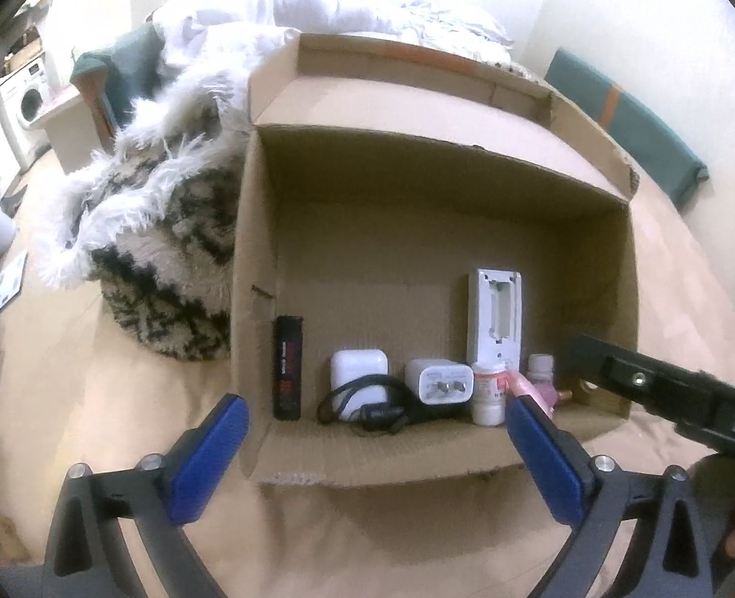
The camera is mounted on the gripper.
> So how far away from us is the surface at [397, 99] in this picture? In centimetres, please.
About 19.2 centimeters.
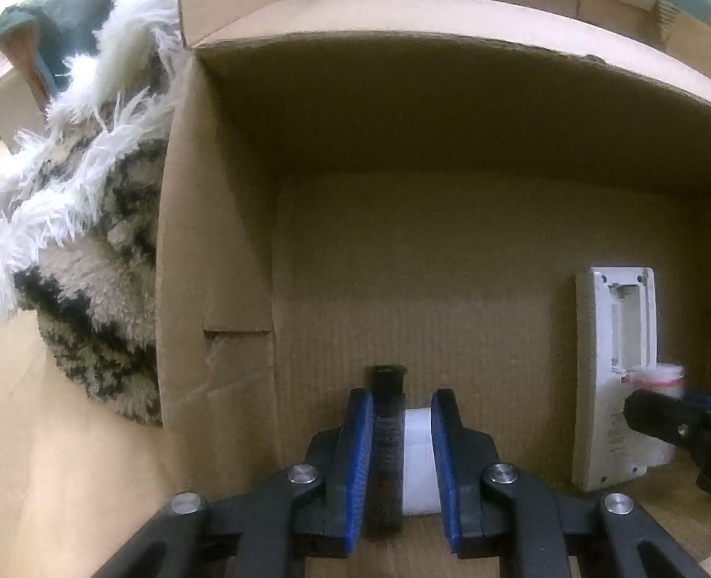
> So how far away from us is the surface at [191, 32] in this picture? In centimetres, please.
About 9.0 centimeters.
